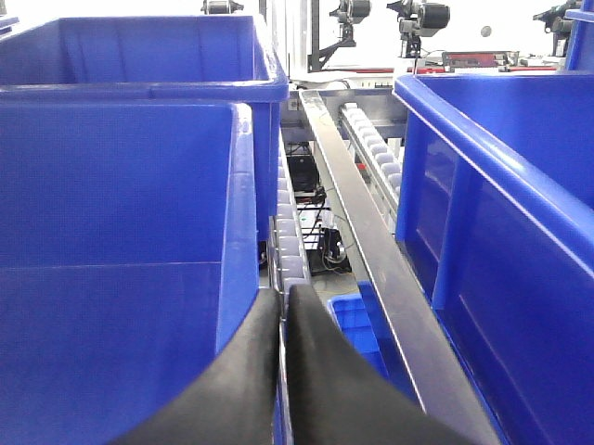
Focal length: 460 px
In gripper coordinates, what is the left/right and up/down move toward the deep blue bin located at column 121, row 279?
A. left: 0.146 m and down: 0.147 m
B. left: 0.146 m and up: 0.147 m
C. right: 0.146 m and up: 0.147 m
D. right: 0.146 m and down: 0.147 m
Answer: A. left: 0.146 m and down: 0.147 m
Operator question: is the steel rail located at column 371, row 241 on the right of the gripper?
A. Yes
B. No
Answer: A. Yes
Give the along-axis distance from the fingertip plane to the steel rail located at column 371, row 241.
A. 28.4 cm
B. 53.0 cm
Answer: A. 28.4 cm
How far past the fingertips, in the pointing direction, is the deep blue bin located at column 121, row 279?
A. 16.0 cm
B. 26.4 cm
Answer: B. 26.4 cm
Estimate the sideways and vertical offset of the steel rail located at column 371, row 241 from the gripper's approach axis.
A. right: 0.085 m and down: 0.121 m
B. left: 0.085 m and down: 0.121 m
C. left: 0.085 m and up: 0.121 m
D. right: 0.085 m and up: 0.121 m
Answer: A. right: 0.085 m and down: 0.121 m
